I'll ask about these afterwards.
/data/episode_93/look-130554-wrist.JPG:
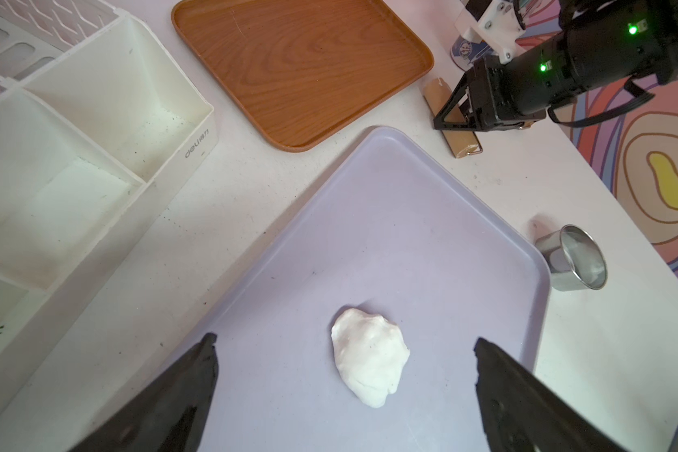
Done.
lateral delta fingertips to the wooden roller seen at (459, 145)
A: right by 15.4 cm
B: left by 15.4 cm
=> A: right by 15.4 cm
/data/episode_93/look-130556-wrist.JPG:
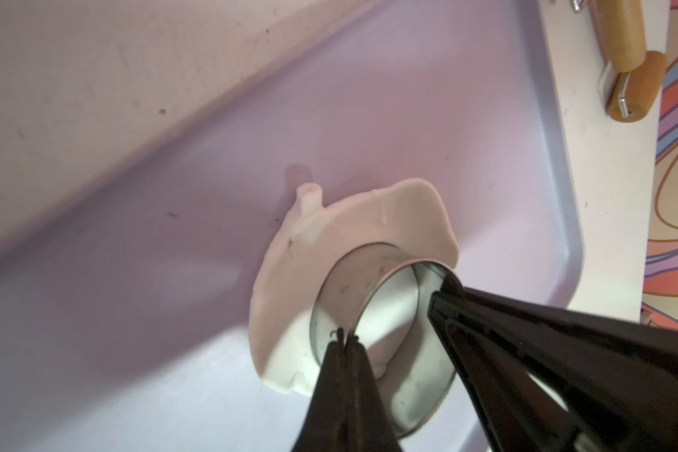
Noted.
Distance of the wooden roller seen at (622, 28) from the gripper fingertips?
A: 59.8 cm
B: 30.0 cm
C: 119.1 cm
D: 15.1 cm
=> B: 30.0 cm
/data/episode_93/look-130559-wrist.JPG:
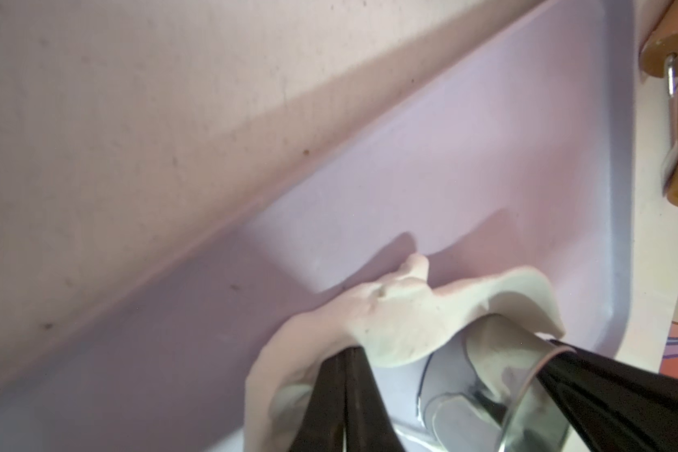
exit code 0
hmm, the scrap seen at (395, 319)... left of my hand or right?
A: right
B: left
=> A: right
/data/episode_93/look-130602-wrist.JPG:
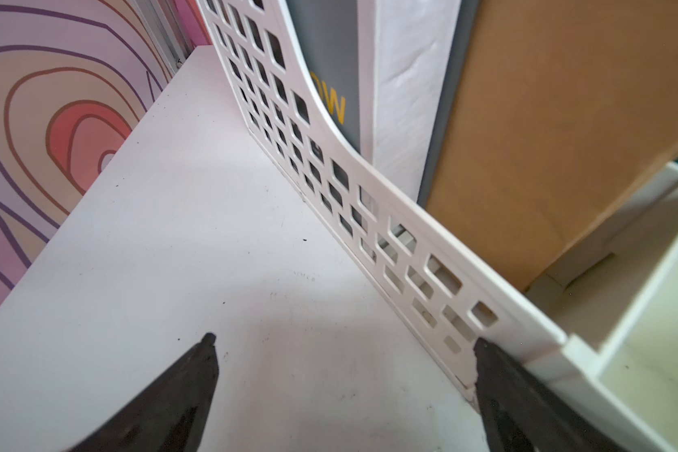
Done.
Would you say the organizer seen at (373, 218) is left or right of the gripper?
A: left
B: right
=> B: right
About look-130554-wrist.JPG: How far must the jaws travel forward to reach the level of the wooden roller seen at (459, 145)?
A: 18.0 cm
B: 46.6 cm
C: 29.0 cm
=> C: 29.0 cm
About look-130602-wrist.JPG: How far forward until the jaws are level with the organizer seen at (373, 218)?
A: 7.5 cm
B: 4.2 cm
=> B: 4.2 cm
